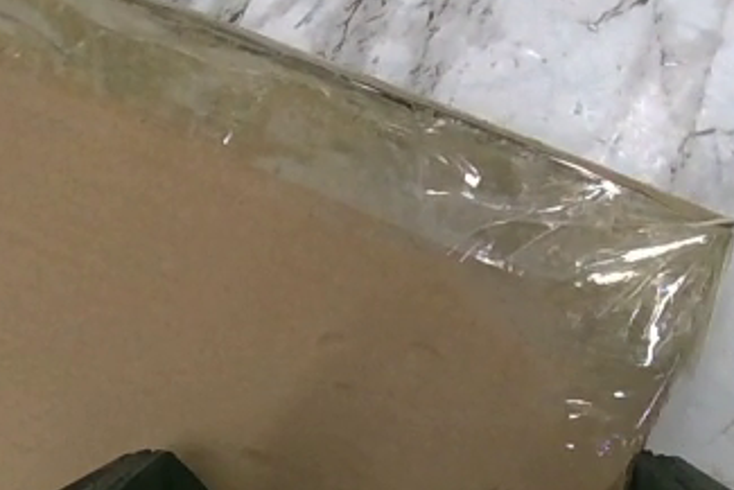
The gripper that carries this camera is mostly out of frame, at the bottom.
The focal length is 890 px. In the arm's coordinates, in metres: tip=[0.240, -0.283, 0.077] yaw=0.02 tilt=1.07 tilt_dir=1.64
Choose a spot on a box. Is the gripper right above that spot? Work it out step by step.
Box: at (50, 224)
Spot straight below the gripper: (403, 478)
Error right in the image: about -0.065 m
Error up in the image: about 0.046 m
Image right, in the arm's axes = (cos(yaw), sin(yaw)) = (cos(0.02), sin(0.02)) = (1.000, 0.020)
Image up, in the arm's axes = (-sin(yaw), cos(yaw)) = (-0.020, 1.000)
Move = error right * image right + error up * image up = -0.065 * (1.000, 0.020) + 0.046 * (-0.020, 1.000) = (-0.066, 0.045) m
Goal = tip + move = (0.240, -0.283) + (-0.066, 0.045) = (0.174, -0.238) m
Distance to move = sqrt((-0.066)^2 + 0.045^2) = 0.080 m
Lined up (within 0.02 m)? 0.080 >= 0.02, so no
